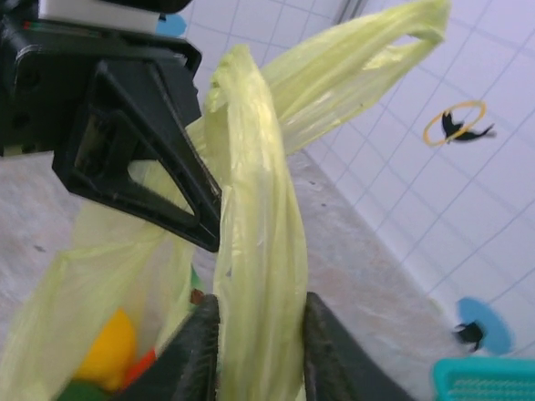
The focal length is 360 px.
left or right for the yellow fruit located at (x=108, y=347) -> That's left.
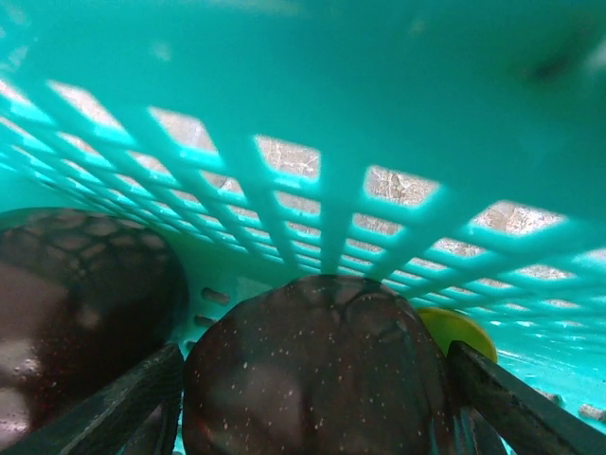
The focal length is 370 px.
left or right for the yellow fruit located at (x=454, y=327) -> That's right.
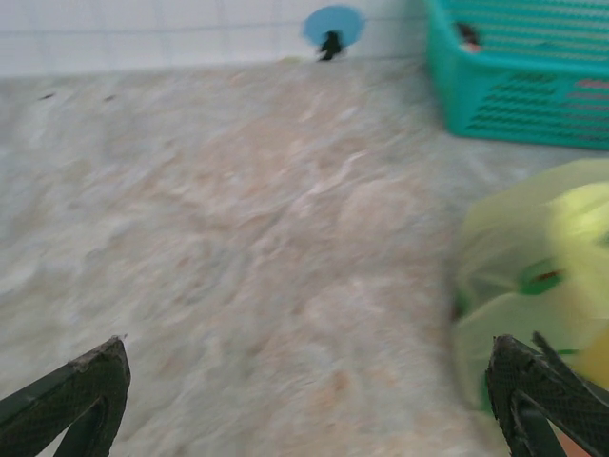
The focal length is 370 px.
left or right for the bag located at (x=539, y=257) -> That's right.
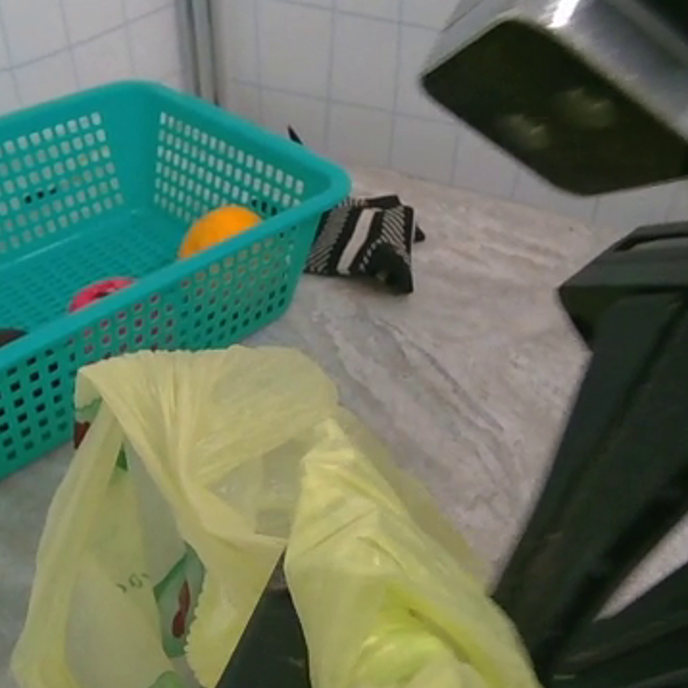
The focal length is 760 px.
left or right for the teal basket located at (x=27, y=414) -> That's left.
